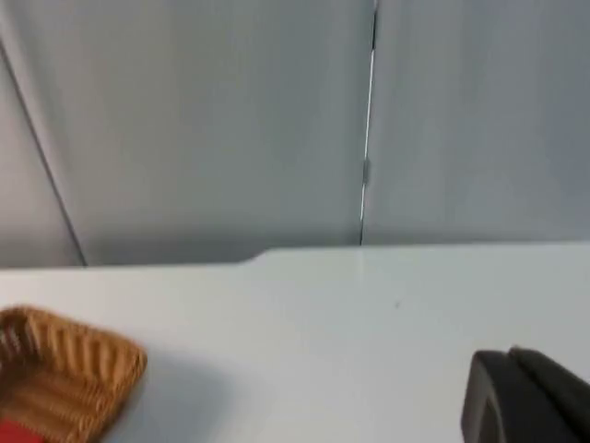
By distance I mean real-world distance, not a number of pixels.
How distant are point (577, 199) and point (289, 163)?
15.02 inches

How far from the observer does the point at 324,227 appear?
78.2 cm

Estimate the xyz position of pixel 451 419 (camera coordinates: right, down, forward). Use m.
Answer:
(0.154, 0.179, 0.556)

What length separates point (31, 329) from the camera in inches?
24.20

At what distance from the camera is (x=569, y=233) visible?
2.569 ft

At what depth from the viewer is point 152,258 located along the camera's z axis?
817mm

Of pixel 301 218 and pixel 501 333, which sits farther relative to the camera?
pixel 301 218

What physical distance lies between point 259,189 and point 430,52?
0.879ft

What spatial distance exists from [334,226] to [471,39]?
294mm

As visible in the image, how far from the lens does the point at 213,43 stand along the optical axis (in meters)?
0.62

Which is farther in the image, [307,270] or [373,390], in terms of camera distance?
[307,270]

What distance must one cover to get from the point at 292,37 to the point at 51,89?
282mm

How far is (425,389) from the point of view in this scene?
584 mm

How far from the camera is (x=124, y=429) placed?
0.55 meters

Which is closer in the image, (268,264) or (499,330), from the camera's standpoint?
(499,330)

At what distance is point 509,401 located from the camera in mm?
96

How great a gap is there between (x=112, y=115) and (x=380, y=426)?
460mm

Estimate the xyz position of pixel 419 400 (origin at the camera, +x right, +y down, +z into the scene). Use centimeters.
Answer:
(12.8, 16.5, 57.5)

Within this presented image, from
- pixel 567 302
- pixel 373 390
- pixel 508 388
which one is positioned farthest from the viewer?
pixel 567 302

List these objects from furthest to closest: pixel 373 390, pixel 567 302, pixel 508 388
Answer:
pixel 567 302
pixel 373 390
pixel 508 388

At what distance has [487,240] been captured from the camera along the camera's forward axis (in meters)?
0.79

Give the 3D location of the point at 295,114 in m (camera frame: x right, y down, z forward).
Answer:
(0.002, -0.146, 0.670)

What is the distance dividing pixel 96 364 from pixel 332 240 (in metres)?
0.36
